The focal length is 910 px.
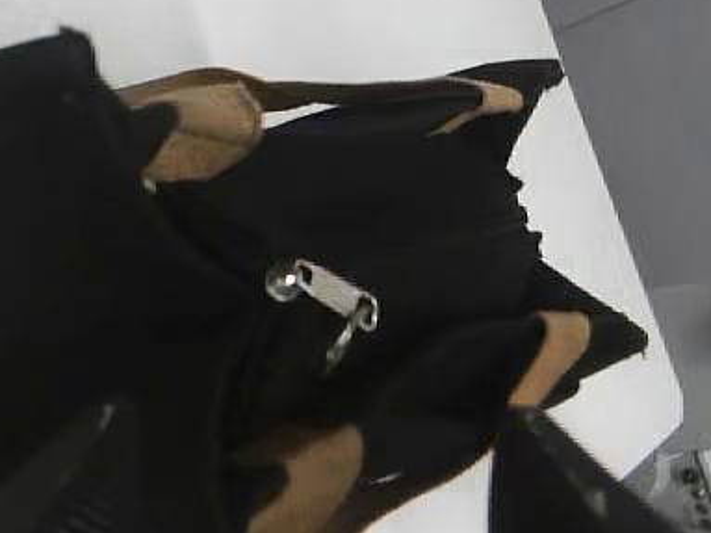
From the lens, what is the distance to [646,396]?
0.686 meters

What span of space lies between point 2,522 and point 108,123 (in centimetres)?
9.8

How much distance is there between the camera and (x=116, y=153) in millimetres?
169

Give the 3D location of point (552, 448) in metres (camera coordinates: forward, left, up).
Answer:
(0.105, -0.022, -0.020)

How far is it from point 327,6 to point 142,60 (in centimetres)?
13.7

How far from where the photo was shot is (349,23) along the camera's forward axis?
526 millimetres

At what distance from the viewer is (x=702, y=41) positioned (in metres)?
1.078

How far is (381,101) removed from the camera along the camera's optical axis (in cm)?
28.9

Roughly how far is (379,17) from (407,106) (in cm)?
27.2

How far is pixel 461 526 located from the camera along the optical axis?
496mm

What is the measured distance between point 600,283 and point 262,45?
1.011 feet

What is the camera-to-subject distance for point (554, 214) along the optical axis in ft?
2.070

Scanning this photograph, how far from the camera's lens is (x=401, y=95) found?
0.291 meters

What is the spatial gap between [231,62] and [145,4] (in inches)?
2.05

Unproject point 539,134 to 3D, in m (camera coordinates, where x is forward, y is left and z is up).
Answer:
(0.642, -0.128, 0.092)

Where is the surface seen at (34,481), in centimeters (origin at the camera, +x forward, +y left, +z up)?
(9.3, 3.3, -2.2)

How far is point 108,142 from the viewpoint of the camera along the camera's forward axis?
6.63 inches

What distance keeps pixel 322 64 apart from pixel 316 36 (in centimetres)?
1.6
